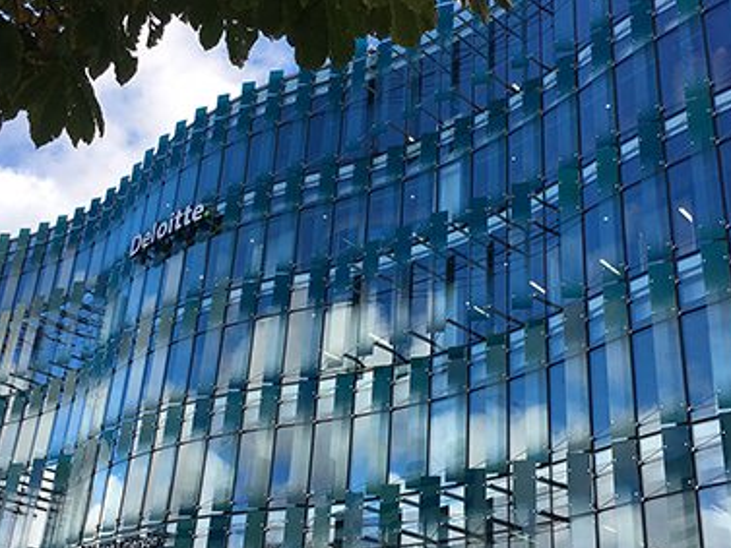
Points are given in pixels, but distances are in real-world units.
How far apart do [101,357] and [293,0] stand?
1575 inches

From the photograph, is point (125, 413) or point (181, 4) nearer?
point (181, 4)

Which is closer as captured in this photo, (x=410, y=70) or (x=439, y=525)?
(x=439, y=525)

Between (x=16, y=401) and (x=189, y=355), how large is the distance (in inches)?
539

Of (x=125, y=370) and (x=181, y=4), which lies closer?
(x=181, y=4)

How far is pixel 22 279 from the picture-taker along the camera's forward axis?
167ft

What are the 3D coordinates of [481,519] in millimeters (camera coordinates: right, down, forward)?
(3190, 6753, 28061)

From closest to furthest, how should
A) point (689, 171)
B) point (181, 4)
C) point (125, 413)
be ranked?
point (181, 4) < point (689, 171) < point (125, 413)

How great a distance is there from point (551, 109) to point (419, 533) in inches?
537

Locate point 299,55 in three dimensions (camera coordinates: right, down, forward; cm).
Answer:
(-24, -79, 374)

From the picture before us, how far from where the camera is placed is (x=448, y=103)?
3603 cm

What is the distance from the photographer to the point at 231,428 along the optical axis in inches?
1356

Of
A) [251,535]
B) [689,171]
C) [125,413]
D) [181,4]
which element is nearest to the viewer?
[181,4]

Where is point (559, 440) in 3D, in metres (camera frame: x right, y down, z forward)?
(5.16, 4.43, 27.28)

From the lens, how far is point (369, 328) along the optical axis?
33491 mm

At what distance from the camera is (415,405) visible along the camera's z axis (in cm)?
3126

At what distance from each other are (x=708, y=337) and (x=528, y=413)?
19.3 feet

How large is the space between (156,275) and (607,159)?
19.3 metres

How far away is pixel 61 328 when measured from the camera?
46338mm

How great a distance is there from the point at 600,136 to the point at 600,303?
517 centimetres

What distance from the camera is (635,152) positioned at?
2870 centimetres

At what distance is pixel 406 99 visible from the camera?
37.1m

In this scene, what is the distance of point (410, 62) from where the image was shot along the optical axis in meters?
37.6
